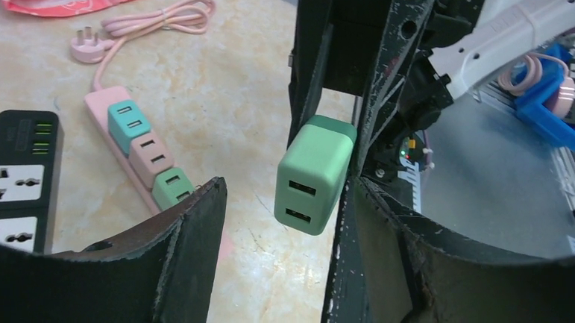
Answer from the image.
An instruction says 'move ___ from the green USB charger plug to reach the black power strip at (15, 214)' in the camera's view. Which word would make it wrong, right or left? Return JSON.
Answer:
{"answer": "right"}
If the photo were cut along a vertical line running between the black power strip and the green USB charger plug, which piece would hold the black power strip, the right or left one? Return JSON.
Answer:
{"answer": "left"}
Starting at the camera, which would the arm touch after the shorter straight move, the green USB charger plug or the black power strip? Return JSON.
Answer:
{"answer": "the green USB charger plug"}
